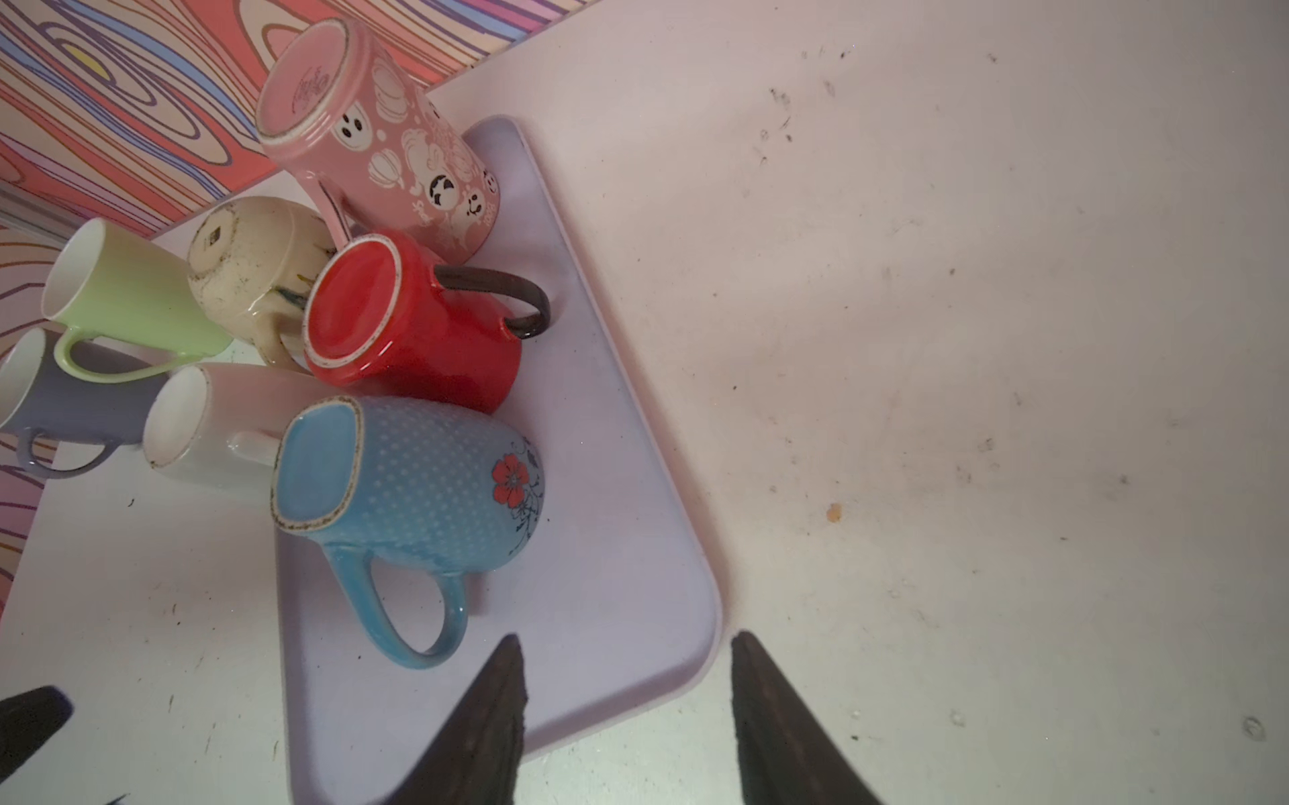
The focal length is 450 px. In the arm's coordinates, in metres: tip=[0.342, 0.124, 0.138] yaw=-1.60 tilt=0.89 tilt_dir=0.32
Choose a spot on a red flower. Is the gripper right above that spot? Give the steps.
Red flower: at (507, 473)
Spot straight below the gripper: (720, 613)
Error right in the picture ≈ -0.094 m
Error up in the picture ≈ 0.060 m
Picture right, in the arm's axes = (cos(yaw), sin(yaw)) = (cos(-1.60), sin(-1.60)) = (-0.029, -1.000)
Picture up, in the arm's axes = (-sin(yaw), cos(yaw)) = (1.000, -0.029)
Move = error right * picture right + error up * picture up = -0.094 * (-0.029, -1.000) + 0.060 * (1.000, -0.029) = (0.063, 0.092) m
New position = tip + move = (0.342, 0.124) + (0.063, 0.092) = (0.405, 0.216) m
Length of the move = sqrt(0.063^2 + 0.092^2) = 0.112 m
Lined up (within 0.02 m)? 0.112 >= 0.02, so no
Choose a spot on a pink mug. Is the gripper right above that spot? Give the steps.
Pink mug: at (351, 127)
Spot straight below the gripper: (720, 613)
Error right in the picture ≈ -0.152 m
Error up in the picture ≈ 0.222 m
Picture right, in the arm's axes = (cos(yaw), sin(yaw)) = (cos(-1.60), sin(-1.60)) = (-0.029, -1.000)
Picture up, in the arm's axes = (-sin(yaw), cos(yaw)) = (1.000, -0.029)
Move = error right * picture right + error up * picture up = -0.152 * (-0.029, -1.000) + 0.222 * (1.000, -0.029) = (0.226, 0.146) m
New position = tip + move = (0.342, 0.124) + (0.226, 0.146) = (0.568, 0.270) m
Length of the move = sqrt(0.226^2 + 0.146^2) = 0.269 m
Lined up (within 0.02 m)? 0.269 >= 0.02, so no
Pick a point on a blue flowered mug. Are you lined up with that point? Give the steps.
Blue flowered mug: at (409, 481)
Spot straight below the gripper: (720, 613)
Error right in the picture ≈ -0.103 m
Error up in the picture ≈ 0.049 m
Picture right, in the arm's axes = (cos(yaw), sin(yaw)) = (cos(-1.60), sin(-1.60)) = (-0.029, -1.000)
Picture up, in the arm's axes = (-sin(yaw), cos(yaw)) = (1.000, -0.029)
Move = error right * picture right + error up * picture up = -0.103 * (-0.029, -1.000) + 0.049 * (1.000, -0.029) = (0.052, 0.102) m
New position = tip + move = (0.342, 0.124) + (0.052, 0.102) = (0.394, 0.226) m
Length of the move = sqrt(0.052^2 + 0.102^2) = 0.114 m
Lined up (within 0.02 m)? 0.114 >= 0.02, so no
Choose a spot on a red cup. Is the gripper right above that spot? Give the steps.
Red cup: at (409, 331)
Spot straight below the gripper: (720, 613)
Error right in the picture ≈ -0.126 m
Error up in the picture ≈ 0.120 m
Picture right, in the arm's axes = (cos(yaw), sin(yaw)) = (cos(-1.60), sin(-1.60)) = (-0.029, -1.000)
Picture up, in the arm's axes = (-sin(yaw), cos(yaw)) = (1.000, -0.029)
Move = error right * picture right + error up * picture up = -0.126 * (-0.029, -1.000) + 0.120 * (1.000, -0.029) = (0.124, 0.123) m
New position = tip + move = (0.342, 0.124) + (0.124, 0.123) = (0.466, 0.247) m
Length of the move = sqrt(0.124^2 + 0.123^2) = 0.175 m
Lined up (within 0.02 m)? 0.175 >= 0.02, so no
